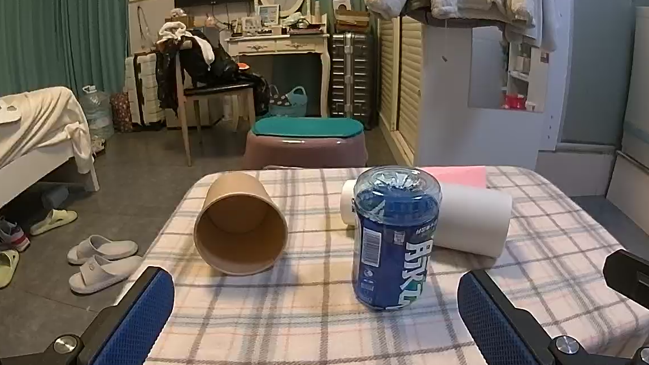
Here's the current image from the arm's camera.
Q: If the box drawn around the brown paper cup @ (x=241, y=230) is expanded until it covers the blue-labelled bottle @ (x=395, y=199) too, which vertical edge of the box stays where it was, the right or left one?
A: left
Q: Using only one horizontal arrow key, which one, right or left, walks a crosshair from the brown paper cup @ (x=241, y=230) onto the blue-labelled bottle @ (x=395, y=199)?
A: right
Q: For the brown paper cup @ (x=241, y=230) and the blue-labelled bottle @ (x=395, y=199) to be equally far from the camera by moving only the brown paper cup @ (x=241, y=230), should the brown paper cup @ (x=241, y=230) go toward the camera or away from the camera?
A: toward the camera
